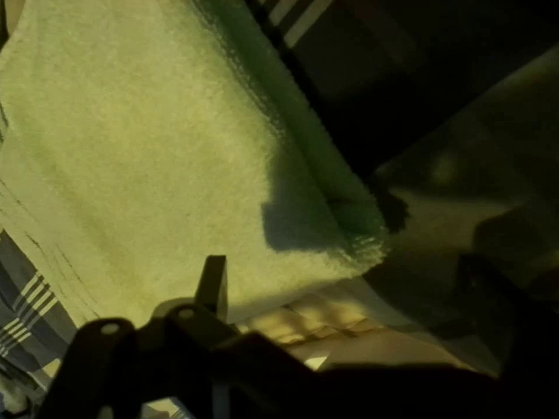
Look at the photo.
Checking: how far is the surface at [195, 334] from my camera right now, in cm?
About 10.4 cm
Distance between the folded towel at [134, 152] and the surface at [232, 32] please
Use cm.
About 10.0 cm
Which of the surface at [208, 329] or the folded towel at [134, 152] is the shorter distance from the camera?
The surface at [208, 329]
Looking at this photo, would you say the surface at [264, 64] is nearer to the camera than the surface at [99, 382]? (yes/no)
No
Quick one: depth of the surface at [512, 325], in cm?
About 12.9 cm
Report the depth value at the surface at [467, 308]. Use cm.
About 15.8 cm
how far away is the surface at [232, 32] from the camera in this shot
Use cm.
About 16.4 cm
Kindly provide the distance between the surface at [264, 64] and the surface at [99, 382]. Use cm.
About 12.4 cm
